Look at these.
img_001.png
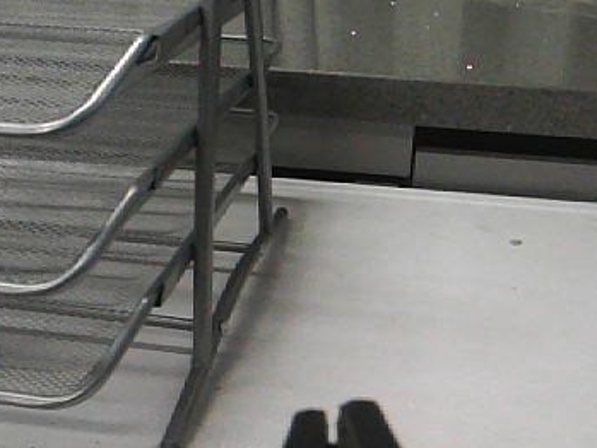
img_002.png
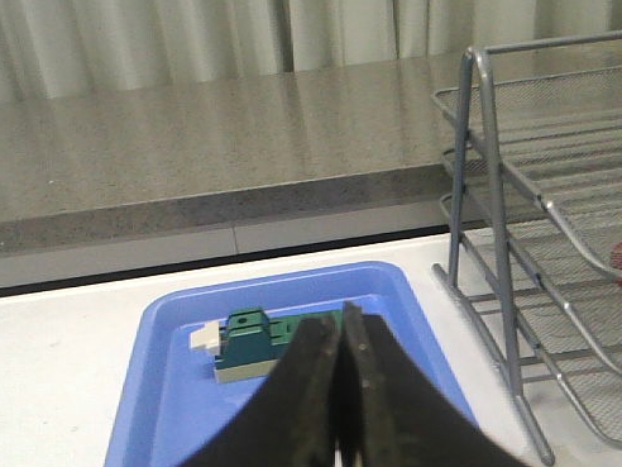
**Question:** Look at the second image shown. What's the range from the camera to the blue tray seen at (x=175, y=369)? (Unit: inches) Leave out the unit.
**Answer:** 23.0

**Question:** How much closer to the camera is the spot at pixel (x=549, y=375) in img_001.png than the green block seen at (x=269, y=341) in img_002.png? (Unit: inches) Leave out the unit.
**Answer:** 3.2

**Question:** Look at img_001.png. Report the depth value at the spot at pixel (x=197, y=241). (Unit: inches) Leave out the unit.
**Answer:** 16.7

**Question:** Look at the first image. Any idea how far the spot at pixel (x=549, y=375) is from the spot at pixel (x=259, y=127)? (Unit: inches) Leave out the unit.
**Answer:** 9.2

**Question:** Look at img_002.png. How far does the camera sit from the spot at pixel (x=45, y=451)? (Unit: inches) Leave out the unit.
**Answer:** 20.3

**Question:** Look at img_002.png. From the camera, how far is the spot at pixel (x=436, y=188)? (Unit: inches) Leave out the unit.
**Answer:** 28.9

